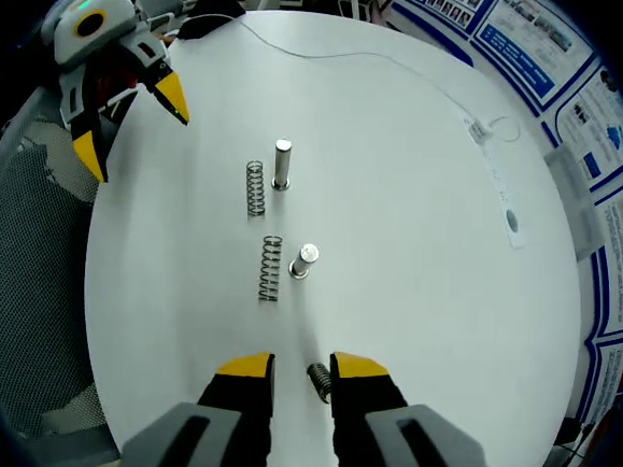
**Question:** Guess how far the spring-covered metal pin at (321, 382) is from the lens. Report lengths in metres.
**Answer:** Estimated at 0.13 metres.

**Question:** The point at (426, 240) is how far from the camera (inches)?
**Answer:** 9 inches, roughly.

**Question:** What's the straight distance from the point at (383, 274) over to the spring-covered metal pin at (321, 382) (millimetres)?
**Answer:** Roughly 109 millimetres.

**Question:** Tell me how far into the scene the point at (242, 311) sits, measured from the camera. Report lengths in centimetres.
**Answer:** I'd estimate 17 centimetres.

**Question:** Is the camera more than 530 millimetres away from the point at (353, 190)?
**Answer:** No

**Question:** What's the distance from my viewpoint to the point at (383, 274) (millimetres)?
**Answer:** 199 millimetres, roughly.

